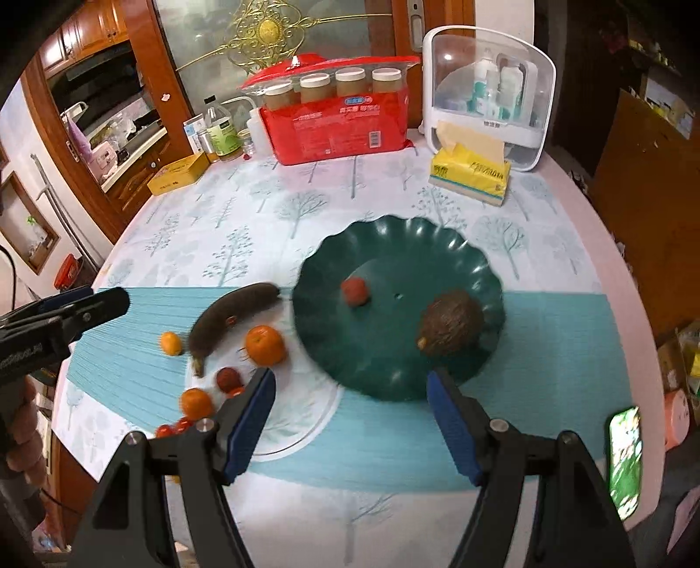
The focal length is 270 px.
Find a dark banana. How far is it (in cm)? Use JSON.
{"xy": [234, 315], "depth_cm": 30.6}
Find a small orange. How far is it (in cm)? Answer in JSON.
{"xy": [169, 343], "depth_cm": 28.8}
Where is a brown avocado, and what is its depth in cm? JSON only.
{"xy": [453, 321], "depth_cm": 22.6}
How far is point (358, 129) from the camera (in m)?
0.45
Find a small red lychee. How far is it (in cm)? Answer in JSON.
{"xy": [353, 291], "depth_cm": 28.9}
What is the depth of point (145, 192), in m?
1.18
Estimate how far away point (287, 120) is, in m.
0.41
